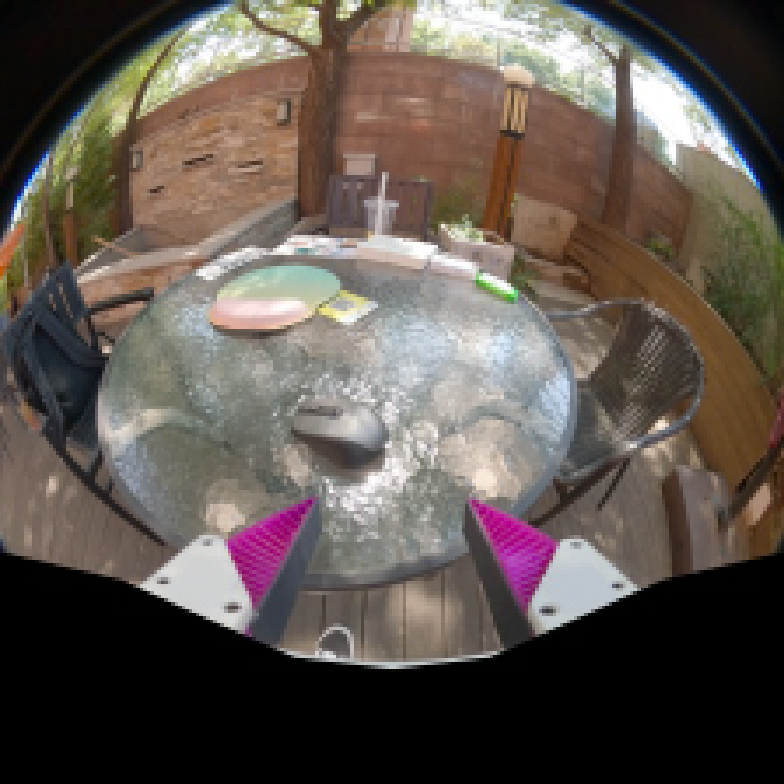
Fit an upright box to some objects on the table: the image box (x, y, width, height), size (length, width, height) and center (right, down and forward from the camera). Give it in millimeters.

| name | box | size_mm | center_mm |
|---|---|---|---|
| black computer mouse | [290, 399, 98, 70] | [86, 50, 36] | [-48, 37, 275] |

